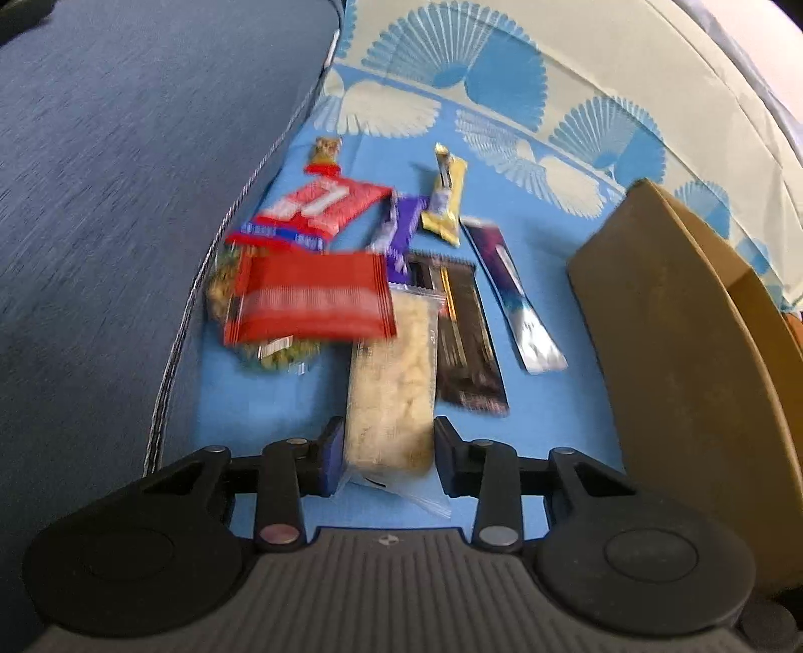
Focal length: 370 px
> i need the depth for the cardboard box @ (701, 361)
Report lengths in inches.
Around 7.2 inches.
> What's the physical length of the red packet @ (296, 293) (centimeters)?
Around 7.8 centimeters.
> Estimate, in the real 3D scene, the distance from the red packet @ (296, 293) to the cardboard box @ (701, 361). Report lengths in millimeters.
Around 253 millimeters.
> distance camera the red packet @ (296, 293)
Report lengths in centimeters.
Around 17.4 centimeters.
